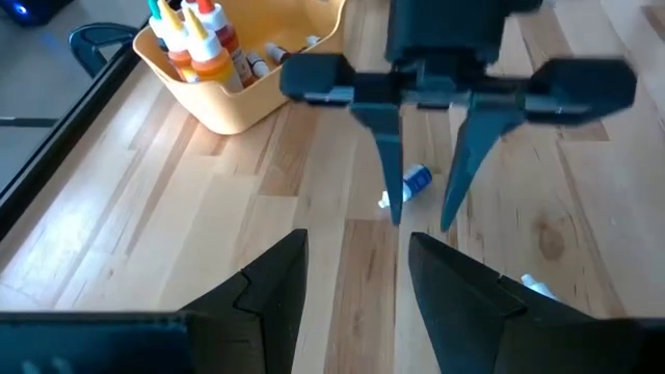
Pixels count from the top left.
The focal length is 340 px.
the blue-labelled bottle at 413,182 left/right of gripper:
right
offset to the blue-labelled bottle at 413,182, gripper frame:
right by 5.3 cm; down by 3.3 cm; forward by 16.4 cm
